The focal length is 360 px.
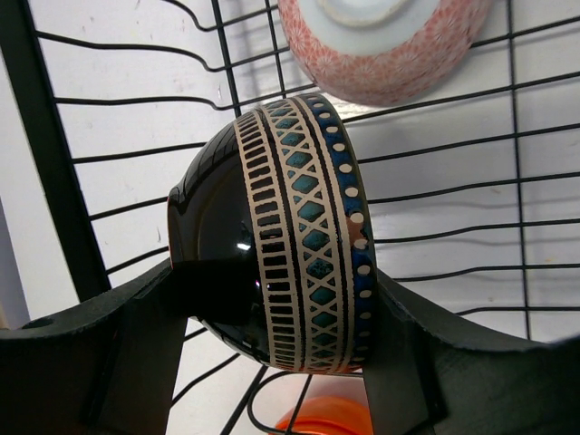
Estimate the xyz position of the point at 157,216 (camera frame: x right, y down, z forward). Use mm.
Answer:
(-121, -3, 326)

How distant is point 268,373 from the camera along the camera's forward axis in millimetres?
318

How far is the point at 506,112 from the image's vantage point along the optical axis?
8.15 inches

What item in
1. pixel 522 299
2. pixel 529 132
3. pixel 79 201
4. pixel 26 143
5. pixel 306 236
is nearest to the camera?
pixel 306 236

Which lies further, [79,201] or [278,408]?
[278,408]

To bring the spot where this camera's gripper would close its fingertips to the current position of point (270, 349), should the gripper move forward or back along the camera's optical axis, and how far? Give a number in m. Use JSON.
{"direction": "back", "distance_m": 0.040}

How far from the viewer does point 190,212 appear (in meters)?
0.112

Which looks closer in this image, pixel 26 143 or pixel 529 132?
pixel 529 132

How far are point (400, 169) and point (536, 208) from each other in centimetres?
8.4

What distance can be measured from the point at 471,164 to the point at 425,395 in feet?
0.621

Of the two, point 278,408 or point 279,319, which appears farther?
point 278,408

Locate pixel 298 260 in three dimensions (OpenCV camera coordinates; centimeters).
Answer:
(0.3, 1.1, 9.7)

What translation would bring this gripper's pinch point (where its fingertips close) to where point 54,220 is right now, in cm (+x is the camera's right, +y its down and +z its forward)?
(-9.4, -1.7, 0.0)

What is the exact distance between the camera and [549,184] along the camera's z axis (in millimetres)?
209

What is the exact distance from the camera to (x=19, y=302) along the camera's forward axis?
452 mm

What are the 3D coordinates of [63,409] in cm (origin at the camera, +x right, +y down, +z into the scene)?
(-4.1, 3.5, 6.5)

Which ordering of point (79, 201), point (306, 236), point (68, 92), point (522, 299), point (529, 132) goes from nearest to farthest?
point (306, 236), point (79, 201), point (529, 132), point (522, 299), point (68, 92)

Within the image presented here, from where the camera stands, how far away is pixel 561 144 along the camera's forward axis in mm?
202

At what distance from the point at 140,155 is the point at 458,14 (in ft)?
0.862

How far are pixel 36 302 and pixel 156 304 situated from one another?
42.8 centimetres

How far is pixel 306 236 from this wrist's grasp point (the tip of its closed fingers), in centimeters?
5.6

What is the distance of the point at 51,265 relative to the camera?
39.9 cm

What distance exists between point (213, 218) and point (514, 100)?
0.195 m

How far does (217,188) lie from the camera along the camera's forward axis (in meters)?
0.107

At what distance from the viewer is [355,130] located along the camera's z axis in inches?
9.47

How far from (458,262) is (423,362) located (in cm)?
19.2

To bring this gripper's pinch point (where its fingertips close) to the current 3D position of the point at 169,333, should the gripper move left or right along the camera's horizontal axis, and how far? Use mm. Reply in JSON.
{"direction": "left", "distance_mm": 32}
